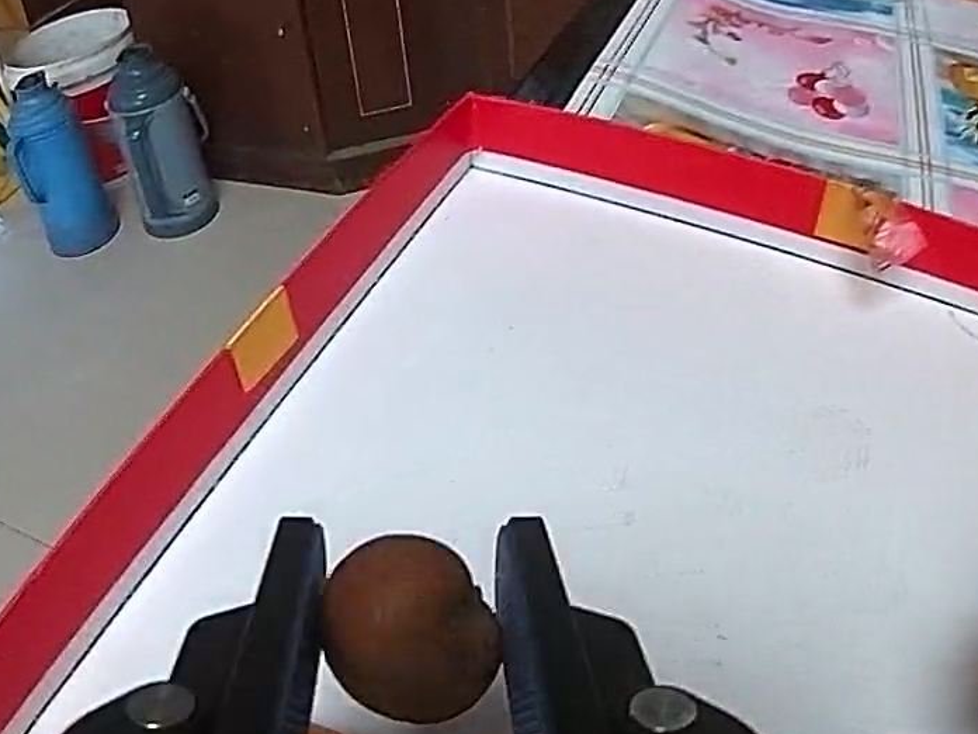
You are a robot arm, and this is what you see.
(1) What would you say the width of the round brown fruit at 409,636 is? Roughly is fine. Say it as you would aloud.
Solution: two centimetres
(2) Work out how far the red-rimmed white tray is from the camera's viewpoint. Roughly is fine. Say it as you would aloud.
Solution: twenty centimetres
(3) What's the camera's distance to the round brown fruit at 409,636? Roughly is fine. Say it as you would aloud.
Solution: ten centimetres
